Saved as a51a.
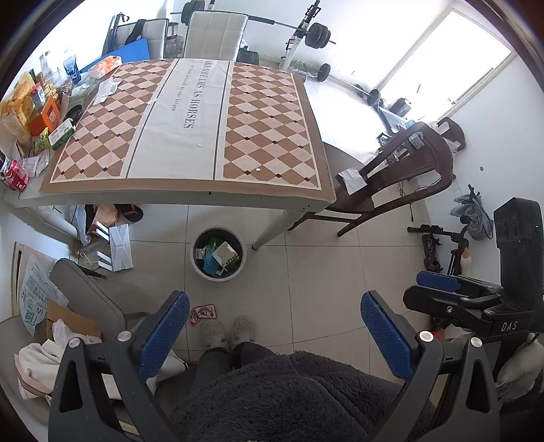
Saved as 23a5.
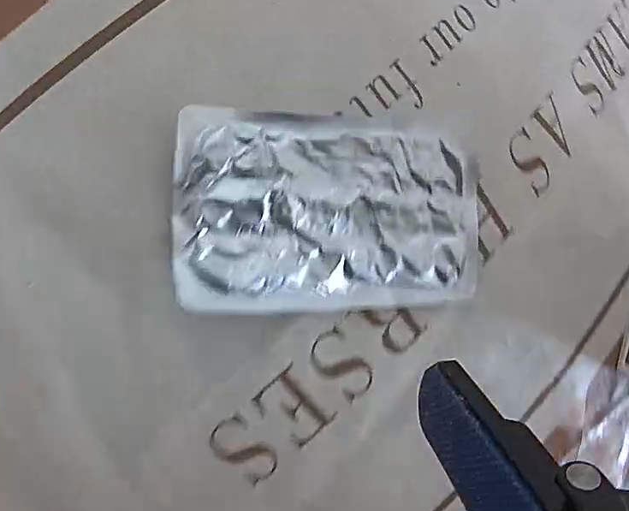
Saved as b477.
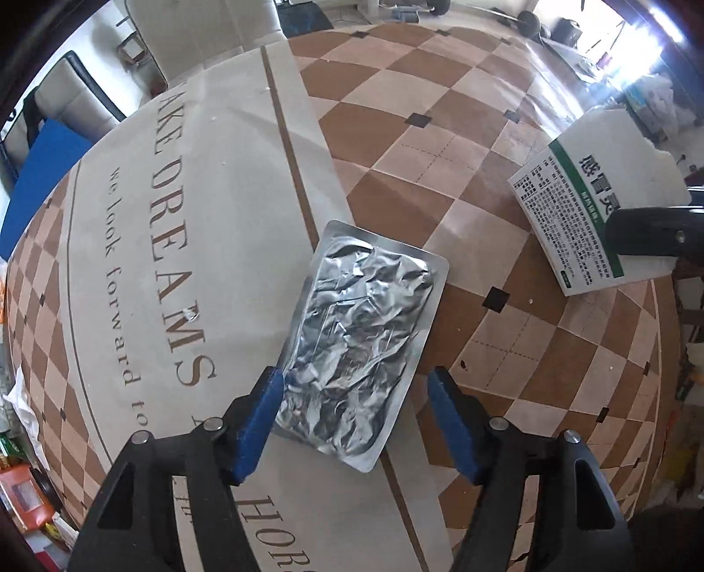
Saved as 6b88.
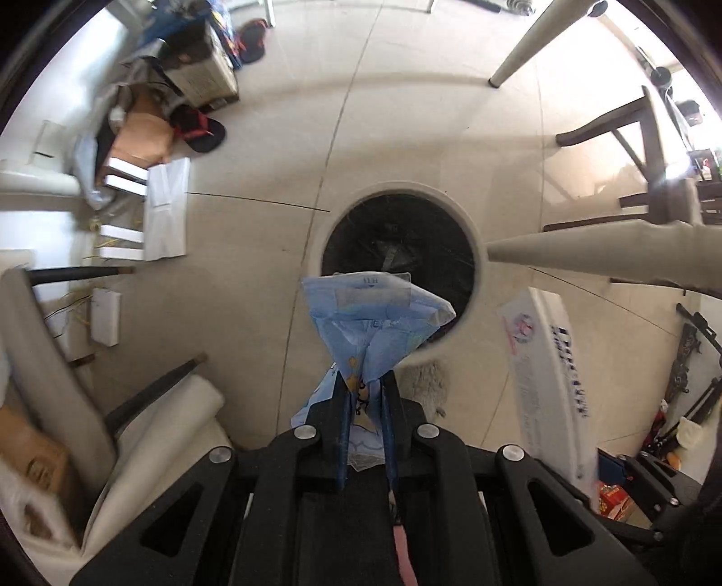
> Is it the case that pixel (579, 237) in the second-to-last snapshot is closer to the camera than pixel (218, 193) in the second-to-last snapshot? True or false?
true
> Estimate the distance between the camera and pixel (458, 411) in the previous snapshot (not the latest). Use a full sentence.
Along the camera's viewing axis, pixel (458, 411) in the previous snapshot (not the latest) is 8.3 centimetres out.
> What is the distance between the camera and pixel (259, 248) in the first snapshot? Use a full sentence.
Pixel (259, 248) in the first snapshot appears at a camera distance of 122.5 centimetres.
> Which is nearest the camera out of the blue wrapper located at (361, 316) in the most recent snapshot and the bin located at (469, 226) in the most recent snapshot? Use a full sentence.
Looking at the blue wrapper located at (361, 316) in the most recent snapshot and the bin located at (469, 226) in the most recent snapshot, what sits nearer the lens is the blue wrapper.
